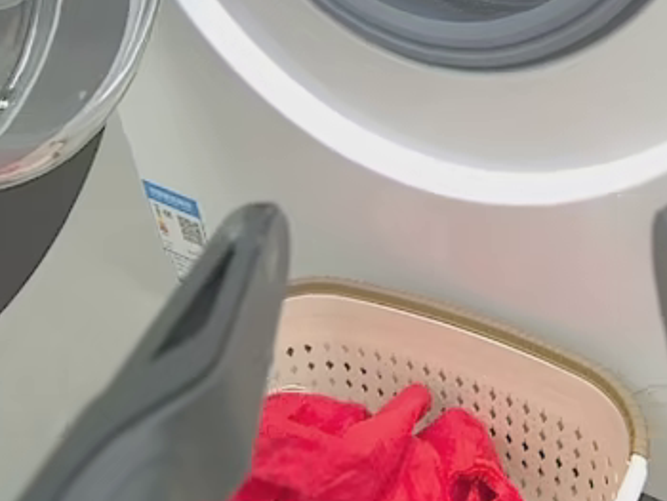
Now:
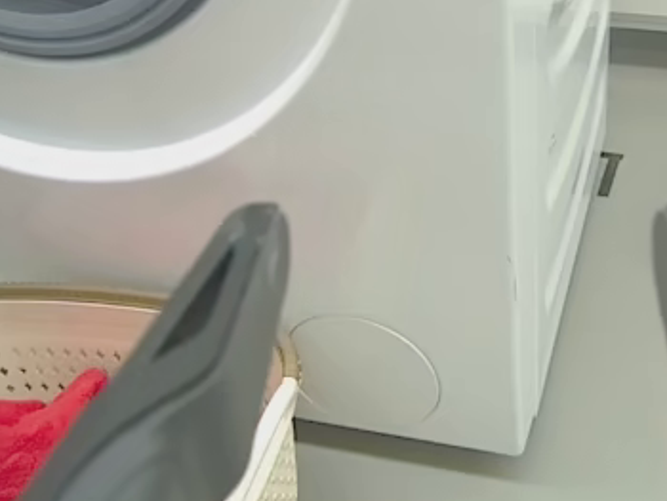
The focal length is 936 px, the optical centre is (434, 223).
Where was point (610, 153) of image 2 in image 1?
out of view
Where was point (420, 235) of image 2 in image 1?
out of view
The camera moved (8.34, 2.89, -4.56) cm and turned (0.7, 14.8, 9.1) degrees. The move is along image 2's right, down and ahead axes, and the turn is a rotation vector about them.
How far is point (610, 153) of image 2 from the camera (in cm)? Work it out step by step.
Match in image 1: out of view, so can't triangulate
Depth ≈ 102.9 cm
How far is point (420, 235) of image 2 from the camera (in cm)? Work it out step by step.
Match in image 1: out of view, so can't triangulate
Depth ≈ 55.8 cm
